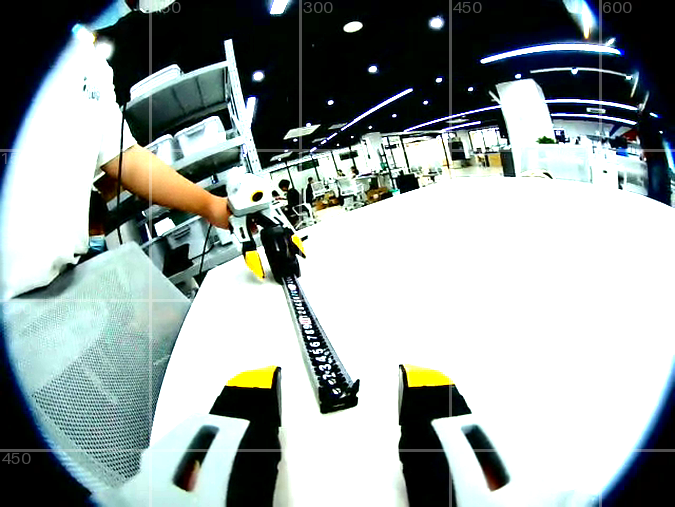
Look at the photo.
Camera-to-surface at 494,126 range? Approximately 404 centimetres
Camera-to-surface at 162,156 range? Approximately 86 centimetres
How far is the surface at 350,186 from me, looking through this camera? Approximately 492 centimetres
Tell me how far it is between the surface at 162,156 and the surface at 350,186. Approximately 439 centimetres
